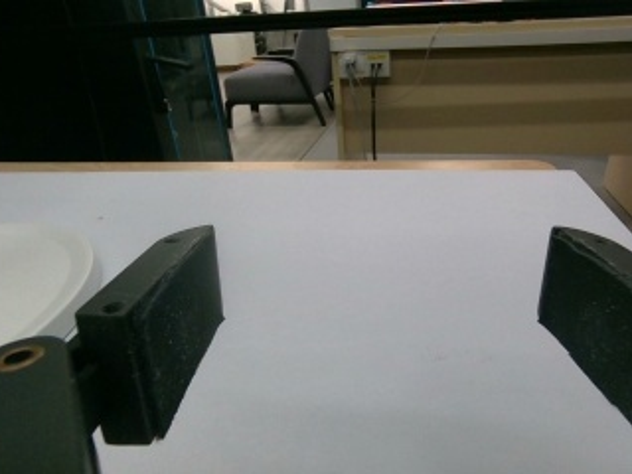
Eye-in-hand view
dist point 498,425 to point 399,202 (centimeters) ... 20
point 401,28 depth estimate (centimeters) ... 130
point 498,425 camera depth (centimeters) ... 15
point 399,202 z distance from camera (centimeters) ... 32
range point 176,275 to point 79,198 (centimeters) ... 36
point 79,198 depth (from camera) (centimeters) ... 39
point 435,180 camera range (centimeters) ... 35
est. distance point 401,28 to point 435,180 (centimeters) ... 114
